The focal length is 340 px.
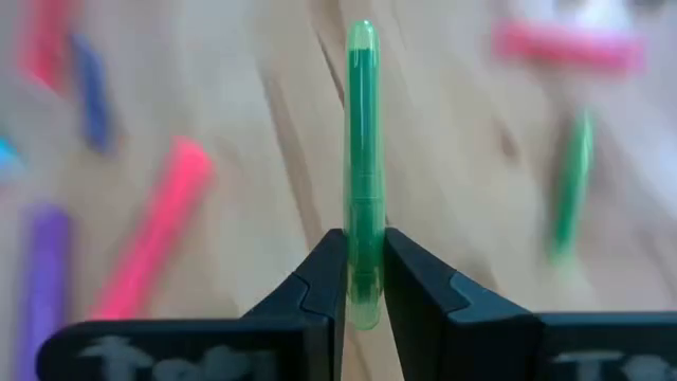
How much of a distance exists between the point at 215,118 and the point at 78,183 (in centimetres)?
9.3

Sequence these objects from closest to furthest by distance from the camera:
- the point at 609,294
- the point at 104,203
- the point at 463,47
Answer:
the point at 609,294
the point at 104,203
the point at 463,47

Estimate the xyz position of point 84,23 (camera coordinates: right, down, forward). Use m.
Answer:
(-0.187, -0.121, 0.253)

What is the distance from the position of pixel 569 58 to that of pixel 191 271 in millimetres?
269

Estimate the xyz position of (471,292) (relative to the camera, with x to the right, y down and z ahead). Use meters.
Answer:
(0.026, 0.020, 0.067)

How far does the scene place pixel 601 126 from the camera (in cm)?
20.8

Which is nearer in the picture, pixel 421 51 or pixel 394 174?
pixel 394 174

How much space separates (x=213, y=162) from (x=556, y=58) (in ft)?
0.757

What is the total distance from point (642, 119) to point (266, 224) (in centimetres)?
23.6

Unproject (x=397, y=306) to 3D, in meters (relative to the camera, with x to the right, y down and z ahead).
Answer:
(0.016, 0.030, 0.088)

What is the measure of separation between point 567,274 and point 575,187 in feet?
0.164

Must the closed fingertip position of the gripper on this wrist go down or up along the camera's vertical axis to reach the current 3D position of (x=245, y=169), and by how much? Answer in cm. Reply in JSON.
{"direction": "up", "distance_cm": 2.9}

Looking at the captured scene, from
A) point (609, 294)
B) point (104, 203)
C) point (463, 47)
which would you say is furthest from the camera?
point (463, 47)

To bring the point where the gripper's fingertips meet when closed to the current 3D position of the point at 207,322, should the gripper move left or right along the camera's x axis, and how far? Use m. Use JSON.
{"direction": "left", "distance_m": 0.024}

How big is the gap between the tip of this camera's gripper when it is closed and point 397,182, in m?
0.099

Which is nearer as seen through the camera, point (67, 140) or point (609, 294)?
point (609, 294)

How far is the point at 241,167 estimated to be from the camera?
0.210 meters

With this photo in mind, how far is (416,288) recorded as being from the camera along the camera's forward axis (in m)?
0.074

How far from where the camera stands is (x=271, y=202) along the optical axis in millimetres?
202

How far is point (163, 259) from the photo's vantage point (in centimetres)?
18.9

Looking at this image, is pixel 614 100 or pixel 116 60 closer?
pixel 614 100

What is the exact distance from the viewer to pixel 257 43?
24.0 centimetres

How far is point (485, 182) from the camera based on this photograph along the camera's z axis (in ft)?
0.655

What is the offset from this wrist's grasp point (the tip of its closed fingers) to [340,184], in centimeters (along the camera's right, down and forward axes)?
(-0.8, -2.0, 9.4)

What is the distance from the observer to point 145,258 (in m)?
0.181

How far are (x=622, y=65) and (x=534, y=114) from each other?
7.1 centimetres

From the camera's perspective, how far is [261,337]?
35 mm
